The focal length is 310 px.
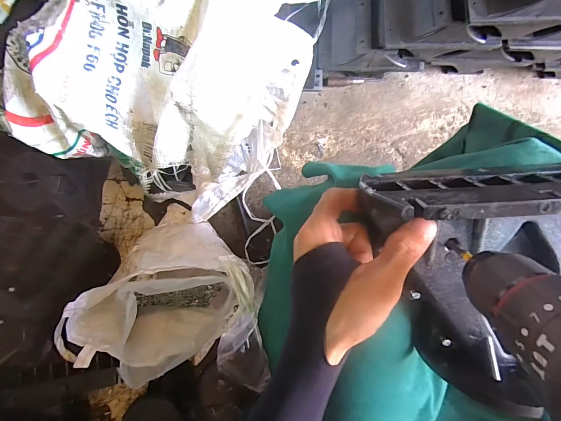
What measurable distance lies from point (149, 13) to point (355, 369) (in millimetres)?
637

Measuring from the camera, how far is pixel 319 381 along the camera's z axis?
8.32 inches

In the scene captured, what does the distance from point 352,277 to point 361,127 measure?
625 millimetres

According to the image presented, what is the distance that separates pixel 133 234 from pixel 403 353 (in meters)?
0.657

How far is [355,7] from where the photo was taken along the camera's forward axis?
0.660 metres

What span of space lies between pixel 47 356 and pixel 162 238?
281mm

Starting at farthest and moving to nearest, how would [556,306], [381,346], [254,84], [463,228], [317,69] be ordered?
[317,69] > [254,84] > [381,346] > [463,228] > [556,306]

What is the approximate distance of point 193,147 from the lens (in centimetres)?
61.0

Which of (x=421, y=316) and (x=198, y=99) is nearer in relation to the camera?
(x=421, y=316)

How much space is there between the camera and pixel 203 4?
0.526 m

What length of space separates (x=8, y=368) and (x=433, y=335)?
0.633 meters

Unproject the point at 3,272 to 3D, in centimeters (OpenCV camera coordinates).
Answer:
(-52.0, 11.5, 55.0)

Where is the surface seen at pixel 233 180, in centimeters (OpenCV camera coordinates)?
(-11.8, -7.5, 73.3)

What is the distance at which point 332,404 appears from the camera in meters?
0.282

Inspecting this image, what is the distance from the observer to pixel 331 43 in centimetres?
67.9

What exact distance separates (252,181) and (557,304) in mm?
637

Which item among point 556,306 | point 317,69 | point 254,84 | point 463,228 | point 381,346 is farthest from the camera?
point 317,69

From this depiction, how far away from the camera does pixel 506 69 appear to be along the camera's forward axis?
77.1cm

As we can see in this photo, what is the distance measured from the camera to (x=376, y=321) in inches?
8.02

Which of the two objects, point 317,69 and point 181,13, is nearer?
point 181,13

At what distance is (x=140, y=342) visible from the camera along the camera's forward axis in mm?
571

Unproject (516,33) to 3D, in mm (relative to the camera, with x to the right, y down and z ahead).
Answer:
(448, -340, 594)

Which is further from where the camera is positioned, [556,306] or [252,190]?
[252,190]
